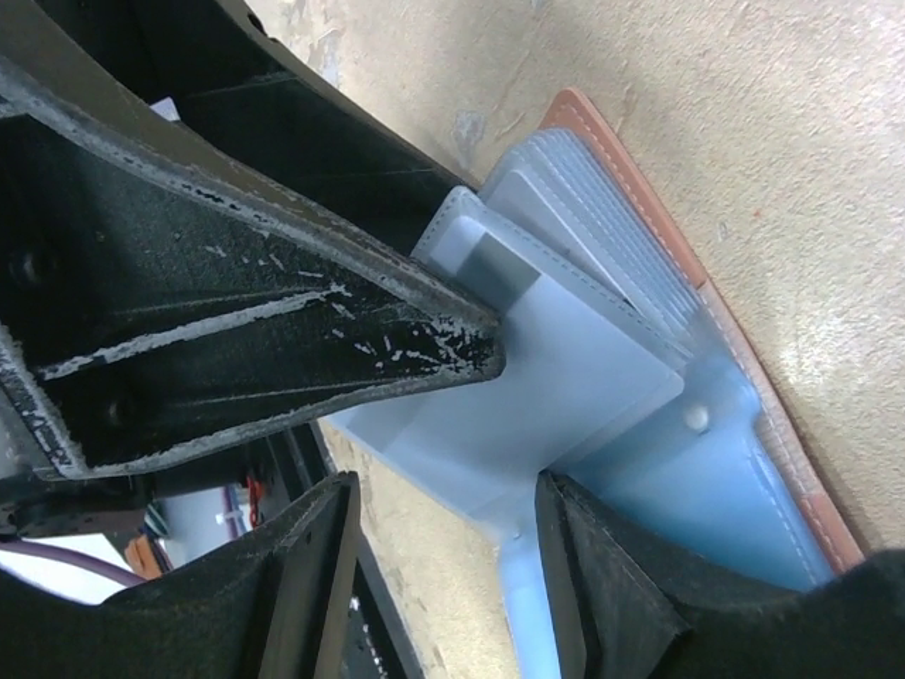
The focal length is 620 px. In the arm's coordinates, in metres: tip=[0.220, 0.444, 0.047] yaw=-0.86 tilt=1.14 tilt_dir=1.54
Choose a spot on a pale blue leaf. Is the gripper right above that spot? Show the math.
Pale blue leaf: pixel (567, 382)
Where the gripper would land: (495, 488)
Error right in the picture ~ 0.026 m
Error up in the picture ~ 0.030 m
Picture right, in the arm's axes = (cos(yaw), sin(yaw)) = (cos(-0.86), sin(-0.86)) = (0.652, -0.758)
Picture up, in the arm's axes = (-sin(yaw), cos(yaw)) = (0.758, 0.652)
Move = error right * picture right + error up * picture up = 0.026 * (0.652, -0.758) + 0.030 * (0.758, 0.652) = (0.040, 0.000) m
Goal = tip + move = (0.220, 0.444) + (0.040, 0.000) = (0.260, 0.444) m
Distance to move = sqrt(0.040**2 + 0.000**2) = 0.040 m
Lined up (within 0.02 m)? 0.040 >= 0.02, so no
